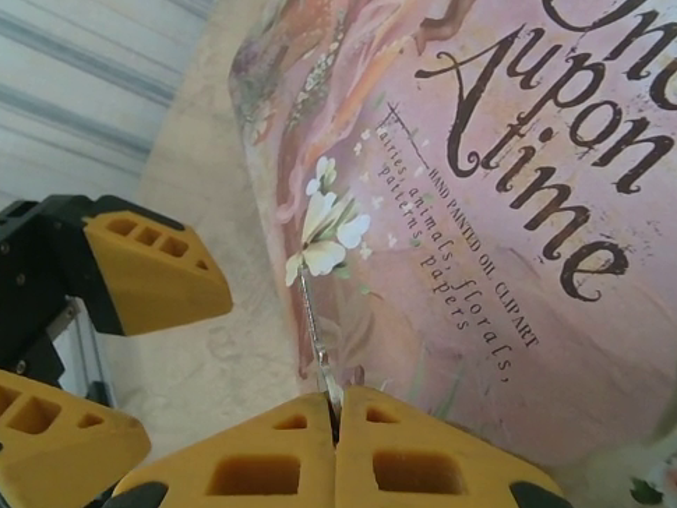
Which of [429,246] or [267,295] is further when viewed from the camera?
[267,295]

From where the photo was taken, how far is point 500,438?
9.0 centimetres

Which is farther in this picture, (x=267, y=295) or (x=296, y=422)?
(x=267, y=295)

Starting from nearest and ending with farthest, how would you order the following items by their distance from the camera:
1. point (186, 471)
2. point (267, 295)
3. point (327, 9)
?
point (186, 471), point (327, 9), point (267, 295)

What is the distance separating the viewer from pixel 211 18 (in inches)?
22.82

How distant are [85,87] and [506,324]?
2.129 feet

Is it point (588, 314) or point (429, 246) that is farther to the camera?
point (429, 246)

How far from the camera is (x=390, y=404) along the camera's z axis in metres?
0.087

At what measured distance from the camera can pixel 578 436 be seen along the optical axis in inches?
3.24

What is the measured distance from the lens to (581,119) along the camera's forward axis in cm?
9.3

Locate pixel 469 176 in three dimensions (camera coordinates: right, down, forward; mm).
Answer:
(26, -15, 107)

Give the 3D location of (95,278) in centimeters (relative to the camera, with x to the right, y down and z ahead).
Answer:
(-10.1, 1.0, 22.7)

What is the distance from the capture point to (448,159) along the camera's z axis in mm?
112

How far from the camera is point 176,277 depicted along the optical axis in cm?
21.6

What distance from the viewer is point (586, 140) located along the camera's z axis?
9.1cm

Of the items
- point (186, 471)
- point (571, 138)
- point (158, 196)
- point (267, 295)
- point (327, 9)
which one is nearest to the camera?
point (186, 471)

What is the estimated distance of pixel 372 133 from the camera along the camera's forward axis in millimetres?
132

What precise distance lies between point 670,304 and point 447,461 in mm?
38

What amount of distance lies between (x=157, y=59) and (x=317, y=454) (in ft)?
2.180

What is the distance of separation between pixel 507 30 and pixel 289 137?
75 millimetres

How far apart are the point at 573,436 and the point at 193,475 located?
0.178 ft

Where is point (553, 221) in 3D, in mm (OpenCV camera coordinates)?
(36, -6, 92)

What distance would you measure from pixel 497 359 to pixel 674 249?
0.107ft
